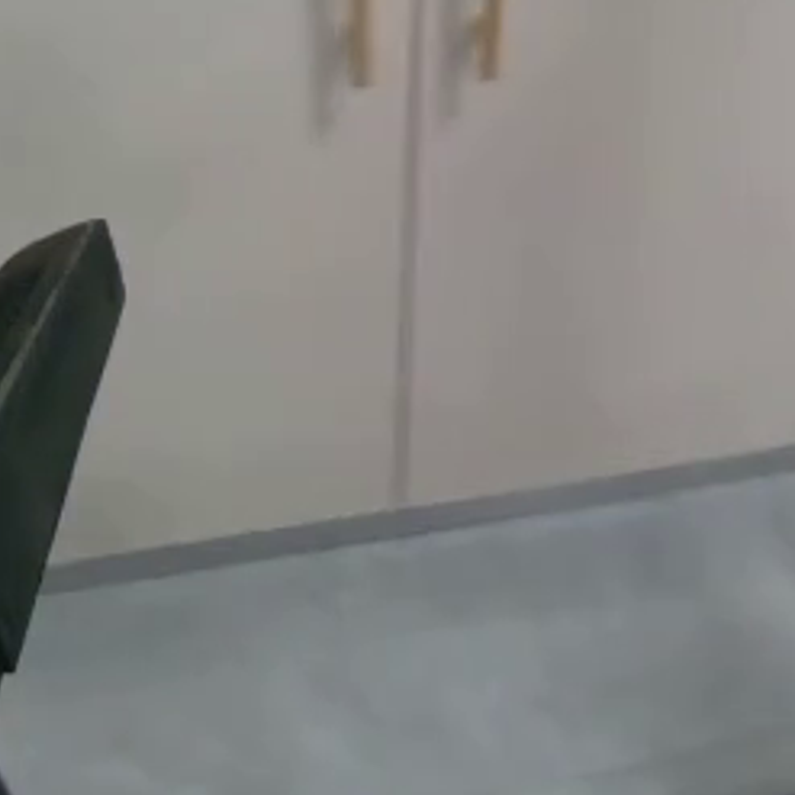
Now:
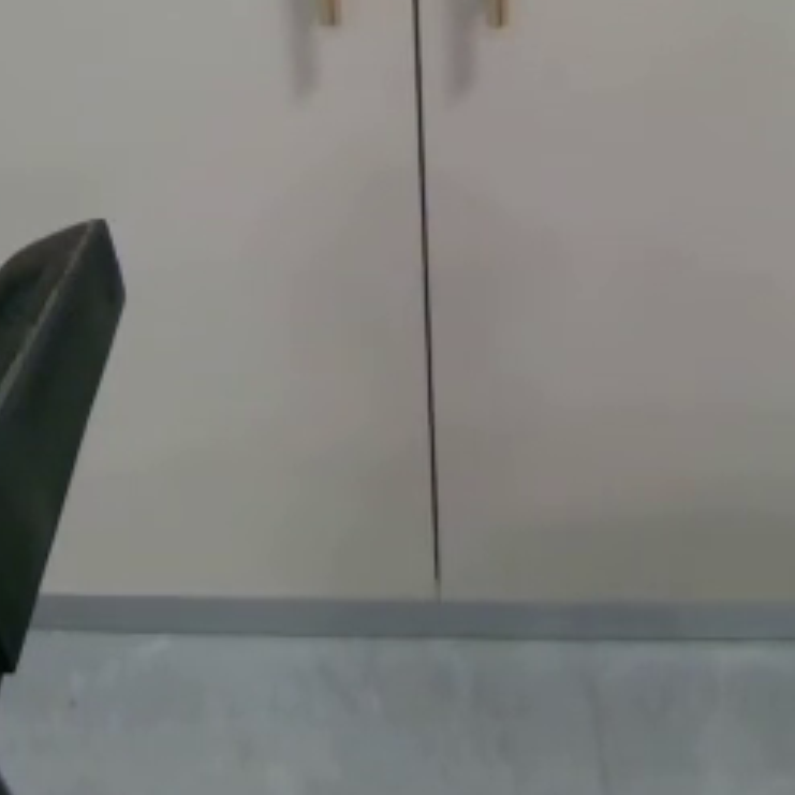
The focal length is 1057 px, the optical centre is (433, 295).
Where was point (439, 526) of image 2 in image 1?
[405, 450]
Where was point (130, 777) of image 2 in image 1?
[160, 701]
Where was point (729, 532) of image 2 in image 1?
[621, 419]
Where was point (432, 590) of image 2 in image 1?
[409, 499]
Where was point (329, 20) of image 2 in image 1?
[359, 83]
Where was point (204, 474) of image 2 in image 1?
[213, 441]
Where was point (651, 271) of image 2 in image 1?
[577, 238]
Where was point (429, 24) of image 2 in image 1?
[426, 74]
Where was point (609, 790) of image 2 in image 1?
[545, 627]
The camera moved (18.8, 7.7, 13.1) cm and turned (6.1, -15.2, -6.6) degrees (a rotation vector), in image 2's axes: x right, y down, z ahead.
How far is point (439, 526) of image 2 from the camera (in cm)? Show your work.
In image 1: (405, 450)
Lens distortion: small
Corrected for the turn = (405, 450) rotated by (-6.1, 15.2, 6.6) degrees = (667, 586)
Parallax in x = 667 - 439 = 228 px
Pixels from centre = 667 - 433 = 234 px
Depth = (focal length × move right - pixels from centre × move ahead) / parallax = (1057 × 18.8 - 234 × 13.1) / 228 = (19871.6 - 3065.4) / 228 = 16806.2 / 228 = 73.7 cm
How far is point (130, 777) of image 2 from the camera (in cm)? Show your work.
In image 1: (160, 701)
Lens distortion: small
Corrected for the turn = (160, 701) rotated by (-6.1, 15.2, 6.6) degrees = (389, 799)
Parallax in x = 389 - 130 = 259 px
Pixels from centre = 389 - 433 = -44 px
Depth = (focal length × move right - pixels from centre × move ahead) / parallax = (1057 × 18.8 - (-44) × 13.1) / 259 = (19871.6 - (-576.4)) / 259 = 20448 / 259 = 78.9 cm
